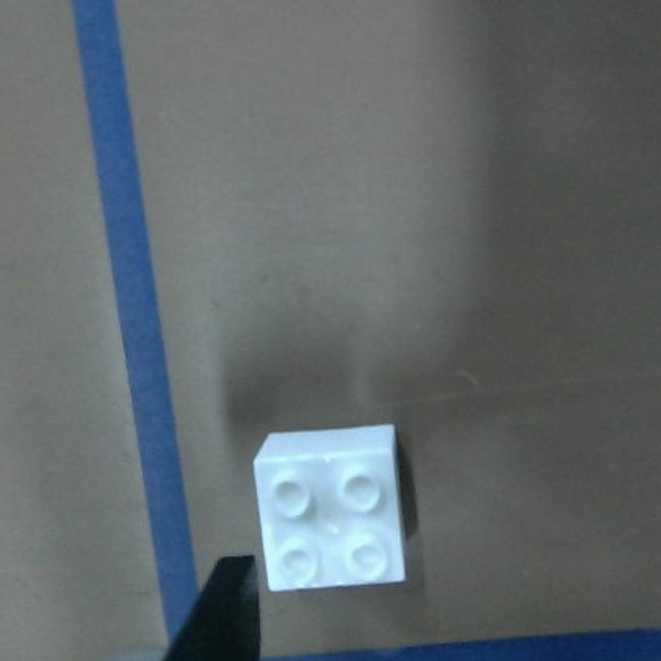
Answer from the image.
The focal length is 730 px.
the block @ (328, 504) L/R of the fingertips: left
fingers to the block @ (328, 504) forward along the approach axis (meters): 0.006
